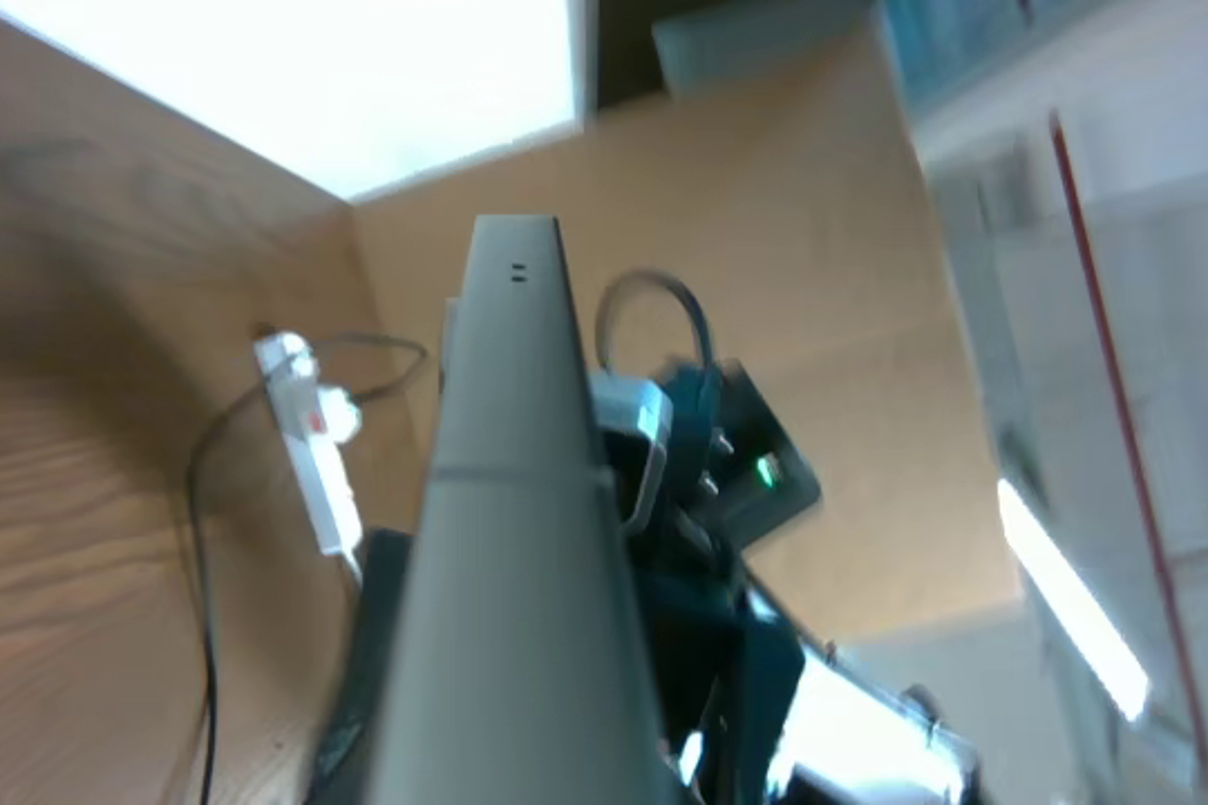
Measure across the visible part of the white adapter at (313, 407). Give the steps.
Real size ≈ 20.6 cm
Edge pixels: (289, 334), (359, 539)
Apparent size = √((359 − 289)² + (539 − 334)²) = 217 px
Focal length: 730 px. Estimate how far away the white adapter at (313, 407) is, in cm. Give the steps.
Distance = focal length × real size / apparent size = 730 × 20.6 / 217 = 69.3 cm
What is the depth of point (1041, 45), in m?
1.652
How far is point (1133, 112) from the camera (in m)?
2.902
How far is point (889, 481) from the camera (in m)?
1.027
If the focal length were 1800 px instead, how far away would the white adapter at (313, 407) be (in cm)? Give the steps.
Distance = focal length × real size / apparent size = 1800 × 20.6 / 217 = 170.9 cm
